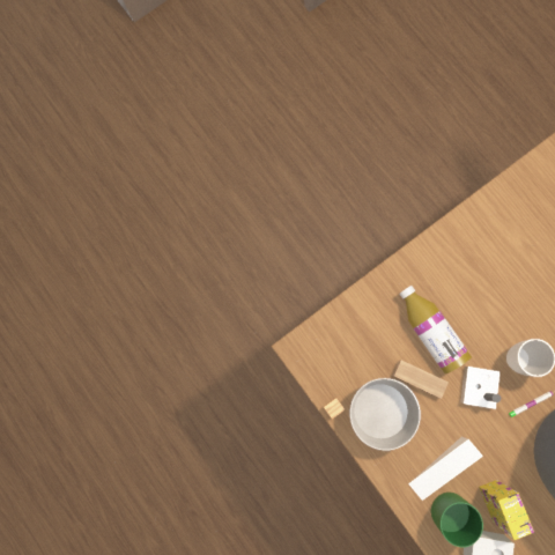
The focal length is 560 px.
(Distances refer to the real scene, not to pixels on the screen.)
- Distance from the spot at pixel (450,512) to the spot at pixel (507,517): 13.6cm
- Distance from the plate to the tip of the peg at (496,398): 5.5cm
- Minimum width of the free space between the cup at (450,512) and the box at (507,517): 3.3cm
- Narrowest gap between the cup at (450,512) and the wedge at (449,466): 1.3cm
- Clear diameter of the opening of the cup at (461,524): 7.3cm
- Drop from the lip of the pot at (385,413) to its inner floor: 7.0cm
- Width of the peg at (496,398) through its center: 1.7cm
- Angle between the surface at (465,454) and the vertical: 71°
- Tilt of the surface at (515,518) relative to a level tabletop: 0°
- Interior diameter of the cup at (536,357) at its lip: 6.5cm
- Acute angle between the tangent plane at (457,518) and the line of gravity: 90°
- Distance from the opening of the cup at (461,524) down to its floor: 8.5cm
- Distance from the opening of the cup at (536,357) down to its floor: 9.7cm
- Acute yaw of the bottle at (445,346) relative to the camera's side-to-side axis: 57°
